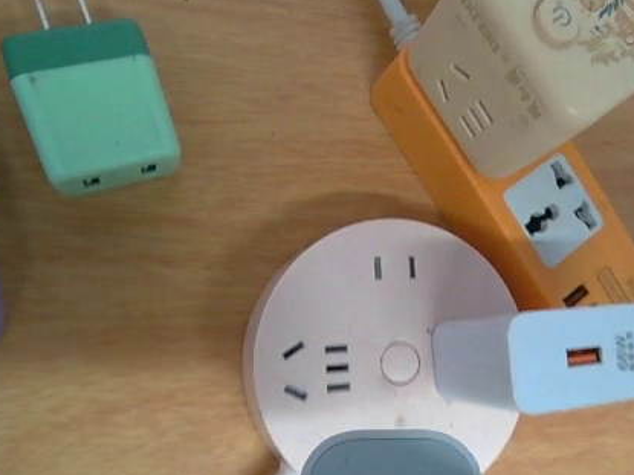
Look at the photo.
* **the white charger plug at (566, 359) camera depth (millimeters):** 168
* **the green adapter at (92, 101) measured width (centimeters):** 4
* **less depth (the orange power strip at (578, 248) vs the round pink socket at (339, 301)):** round pink socket
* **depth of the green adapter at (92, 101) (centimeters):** 18
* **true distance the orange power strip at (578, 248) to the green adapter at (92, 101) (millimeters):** 175
